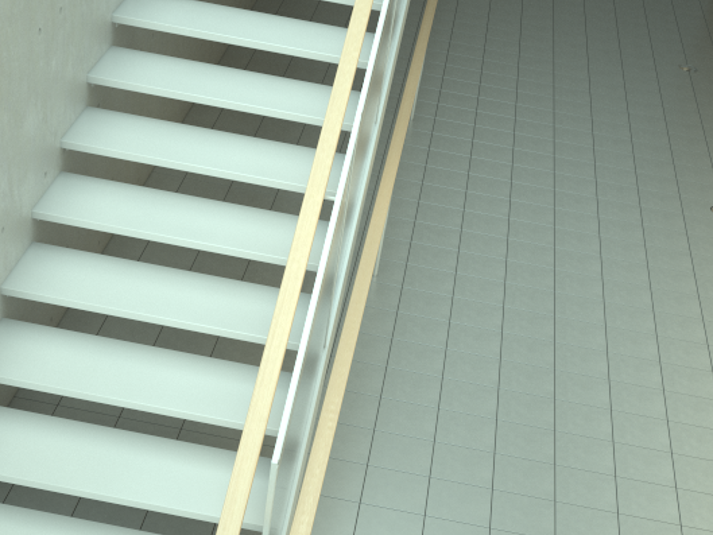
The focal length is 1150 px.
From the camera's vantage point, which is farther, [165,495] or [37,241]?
[37,241]

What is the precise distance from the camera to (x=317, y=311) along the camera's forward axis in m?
4.57

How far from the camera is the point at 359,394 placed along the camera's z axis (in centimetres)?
643

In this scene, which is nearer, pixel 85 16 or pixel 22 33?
pixel 22 33

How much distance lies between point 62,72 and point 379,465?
2.48 meters

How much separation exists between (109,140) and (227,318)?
1315mm

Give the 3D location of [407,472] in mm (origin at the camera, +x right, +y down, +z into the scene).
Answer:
(267, 994, 5848)

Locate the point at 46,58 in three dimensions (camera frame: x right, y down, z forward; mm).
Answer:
(-1463, -926, 5965)

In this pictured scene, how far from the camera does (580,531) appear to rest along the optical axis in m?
5.62

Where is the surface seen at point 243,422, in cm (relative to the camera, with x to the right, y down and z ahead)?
(-50, 66, 517)

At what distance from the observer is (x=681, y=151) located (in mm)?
10355

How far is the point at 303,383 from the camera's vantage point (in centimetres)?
451

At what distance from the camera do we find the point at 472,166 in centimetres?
944

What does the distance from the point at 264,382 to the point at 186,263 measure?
3.19 m

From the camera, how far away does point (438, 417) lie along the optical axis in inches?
250

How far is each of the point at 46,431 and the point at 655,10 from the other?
33.8ft

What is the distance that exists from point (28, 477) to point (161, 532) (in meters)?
0.66

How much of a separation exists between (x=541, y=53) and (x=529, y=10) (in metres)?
1.27

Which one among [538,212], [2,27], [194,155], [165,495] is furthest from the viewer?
[538,212]

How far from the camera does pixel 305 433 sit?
5.15m

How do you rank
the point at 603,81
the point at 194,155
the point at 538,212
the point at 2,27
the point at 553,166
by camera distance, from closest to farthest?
the point at 2,27
the point at 194,155
the point at 538,212
the point at 553,166
the point at 603,81

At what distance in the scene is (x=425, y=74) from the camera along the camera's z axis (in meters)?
11.1

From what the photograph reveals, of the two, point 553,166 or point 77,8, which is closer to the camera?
point 77,8
